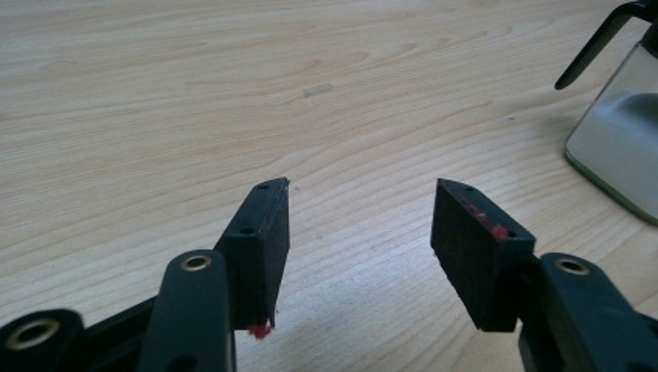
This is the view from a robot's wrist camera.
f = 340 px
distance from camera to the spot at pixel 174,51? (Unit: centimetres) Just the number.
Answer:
26.0
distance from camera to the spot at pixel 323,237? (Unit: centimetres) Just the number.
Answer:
15.3
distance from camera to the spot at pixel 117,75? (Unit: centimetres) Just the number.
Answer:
23.4
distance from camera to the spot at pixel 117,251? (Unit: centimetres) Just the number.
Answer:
14.2
